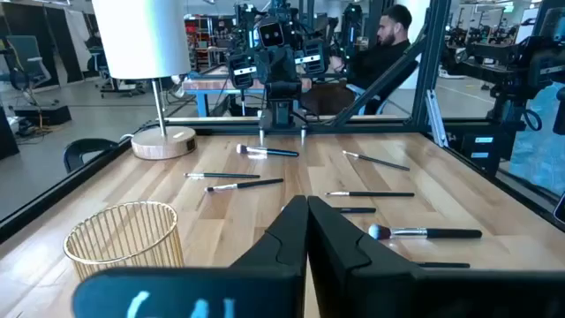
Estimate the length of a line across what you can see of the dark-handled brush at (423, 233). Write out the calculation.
Physical size ≈ 14.5 cm
Endpoints: (368, 231), (480, 237)
Size in the image = √((480 - 368)² + (237 - 231)²) = 112 px
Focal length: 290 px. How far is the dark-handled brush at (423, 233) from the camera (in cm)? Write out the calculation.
Distance from the camera = focal length × physical size / size in the image = 290 × 14.5 / 112 = 37.5 cm
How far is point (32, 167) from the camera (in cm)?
265.4
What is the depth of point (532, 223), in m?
0.391
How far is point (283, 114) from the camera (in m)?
0.732
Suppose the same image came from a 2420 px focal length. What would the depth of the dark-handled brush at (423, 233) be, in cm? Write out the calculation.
Distance from the camera = focal length × physical size / size in the image = 2420 × 14.5 / 112 = 313.3 cm
